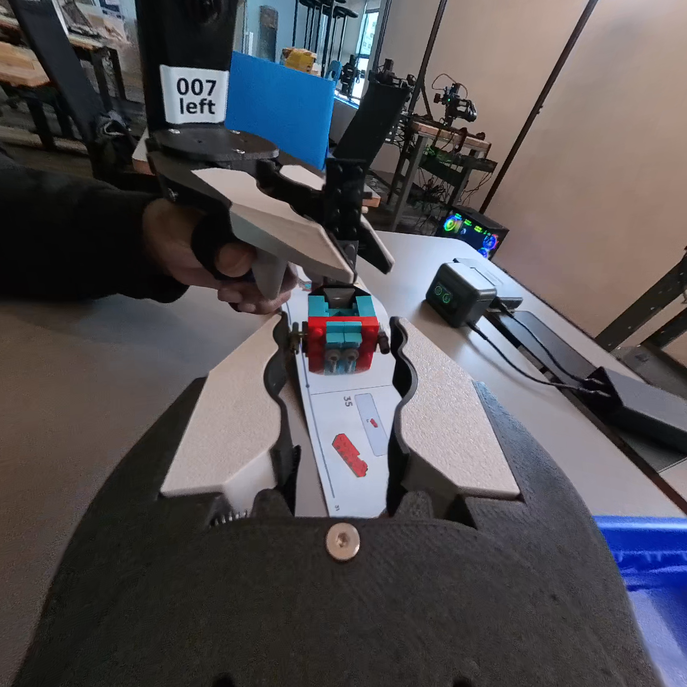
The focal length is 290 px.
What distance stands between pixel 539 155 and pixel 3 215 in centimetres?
329.9

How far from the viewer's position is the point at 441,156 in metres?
2.29

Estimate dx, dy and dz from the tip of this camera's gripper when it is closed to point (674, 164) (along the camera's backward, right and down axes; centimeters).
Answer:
(-161.0, 202.7, -108.3)

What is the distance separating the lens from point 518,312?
0.47 metres

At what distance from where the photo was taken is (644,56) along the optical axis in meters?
1.83

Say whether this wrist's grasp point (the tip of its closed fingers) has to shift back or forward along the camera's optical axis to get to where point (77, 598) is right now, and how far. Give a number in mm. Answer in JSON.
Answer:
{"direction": "back", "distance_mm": 107}

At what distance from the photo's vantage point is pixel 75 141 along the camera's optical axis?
269.7 cm

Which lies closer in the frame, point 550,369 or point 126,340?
point 126,340

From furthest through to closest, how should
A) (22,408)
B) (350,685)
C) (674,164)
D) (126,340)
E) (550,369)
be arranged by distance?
(674,164) → (550,369) → (126,340) → (22,408) → (350,685)

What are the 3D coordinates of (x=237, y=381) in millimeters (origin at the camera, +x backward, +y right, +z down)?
(-90, -33, 12)

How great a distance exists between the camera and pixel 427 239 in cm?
62.8

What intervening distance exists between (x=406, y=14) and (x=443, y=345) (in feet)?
17.59

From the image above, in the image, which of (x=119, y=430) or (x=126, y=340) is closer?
(x=119, y=430)

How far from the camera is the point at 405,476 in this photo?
7.3 centimetres

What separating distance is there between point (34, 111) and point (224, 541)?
3774 mm

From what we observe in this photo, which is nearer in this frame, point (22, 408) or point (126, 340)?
point (22, 408)

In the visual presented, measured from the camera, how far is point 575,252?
7.407ft

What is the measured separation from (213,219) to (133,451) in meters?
0.13

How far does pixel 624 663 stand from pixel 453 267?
0.39 meters

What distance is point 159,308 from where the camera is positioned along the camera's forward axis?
28.5 centimetres

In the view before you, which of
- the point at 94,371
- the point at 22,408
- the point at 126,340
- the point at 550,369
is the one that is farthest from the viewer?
the point at 550,369

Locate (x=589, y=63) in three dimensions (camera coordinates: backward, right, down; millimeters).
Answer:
(-2085, 1782, -2025)

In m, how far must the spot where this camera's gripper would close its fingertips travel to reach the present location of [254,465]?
0.10

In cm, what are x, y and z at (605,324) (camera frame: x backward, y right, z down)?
(-213.3, 194.0, -14.2)

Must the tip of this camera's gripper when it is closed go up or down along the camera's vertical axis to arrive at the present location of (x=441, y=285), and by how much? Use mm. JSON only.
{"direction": "up", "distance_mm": 64}

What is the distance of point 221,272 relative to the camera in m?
0.17

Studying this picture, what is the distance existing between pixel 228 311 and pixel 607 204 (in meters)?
2.84
